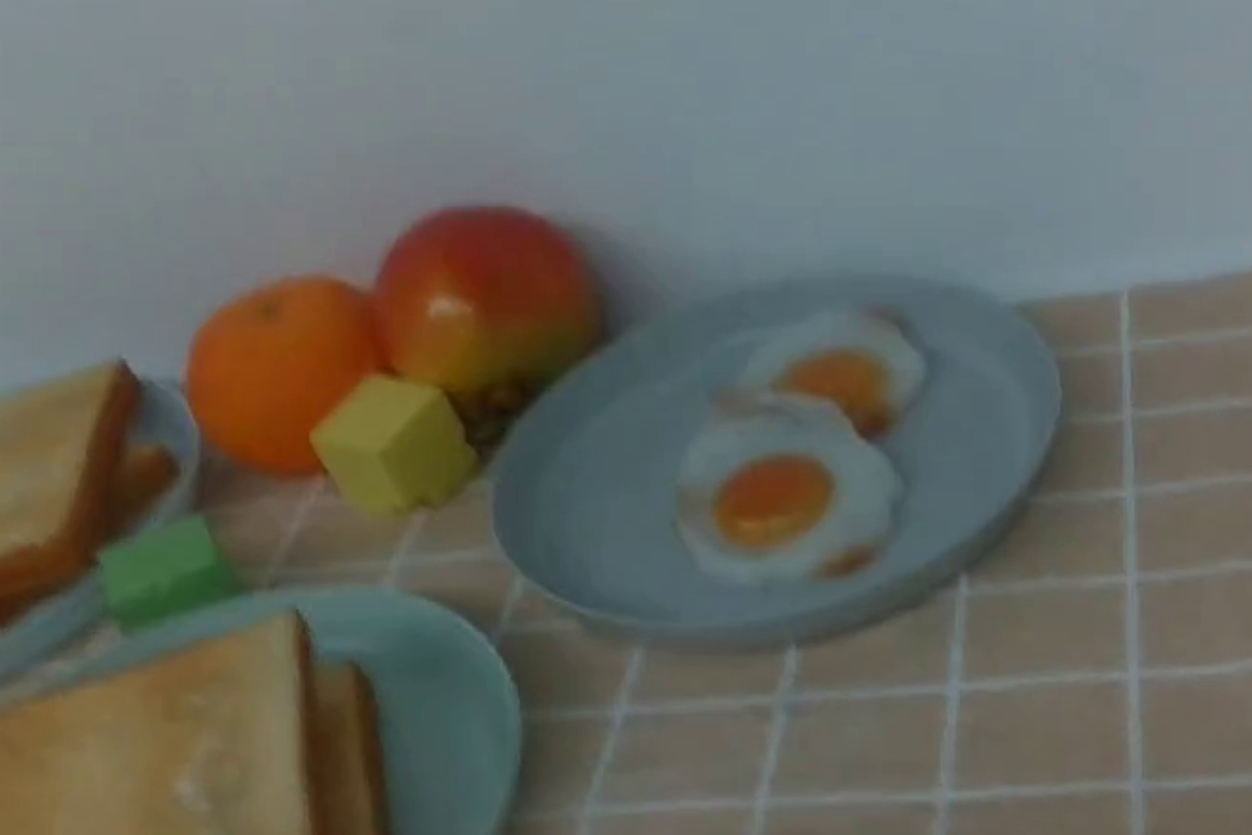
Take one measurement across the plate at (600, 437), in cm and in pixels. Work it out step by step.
Physical size ≈ 18.3 cm
Edge pixels: (495, 533), (1060, 399)
Size in the image = √((1060 - 495)² + (533 - 399)²) = 581 px
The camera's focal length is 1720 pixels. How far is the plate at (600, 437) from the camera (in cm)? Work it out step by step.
Depth = focal length × physical size / size in the image = 1720 × 18.3 / 581 = 54.2 cm
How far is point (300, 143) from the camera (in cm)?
61.9
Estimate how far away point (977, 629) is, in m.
0.484
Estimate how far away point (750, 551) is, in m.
0.520
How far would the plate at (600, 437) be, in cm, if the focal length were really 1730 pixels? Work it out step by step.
Depth = focal length × physical size / size in the image = 1730 × 18.3 / 581 = 54.5 cm
